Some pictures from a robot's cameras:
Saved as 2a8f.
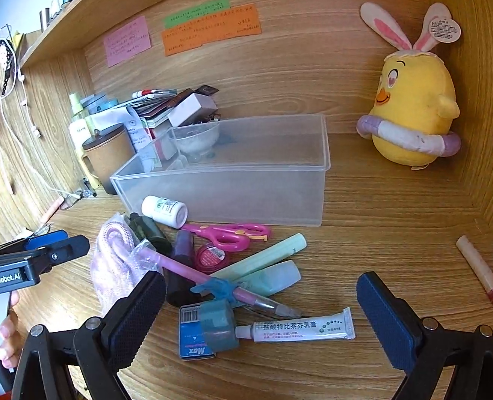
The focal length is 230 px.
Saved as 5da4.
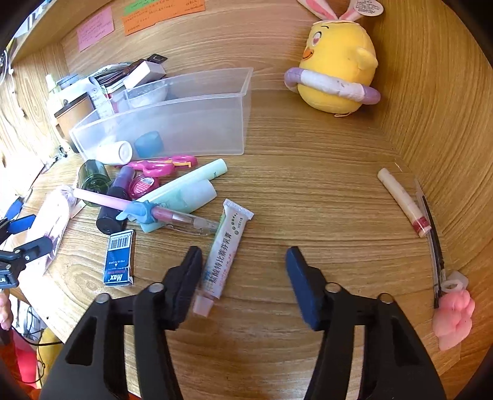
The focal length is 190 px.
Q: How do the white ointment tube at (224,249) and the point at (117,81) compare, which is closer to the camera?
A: The white ointment tube at (224,249).
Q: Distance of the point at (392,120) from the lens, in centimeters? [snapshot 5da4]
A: 20.3 cm.
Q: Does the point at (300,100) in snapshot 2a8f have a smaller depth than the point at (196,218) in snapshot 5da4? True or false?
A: False.
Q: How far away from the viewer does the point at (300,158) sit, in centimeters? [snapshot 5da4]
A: 19.9 cm.
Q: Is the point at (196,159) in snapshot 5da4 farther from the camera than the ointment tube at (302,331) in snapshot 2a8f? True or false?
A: True.
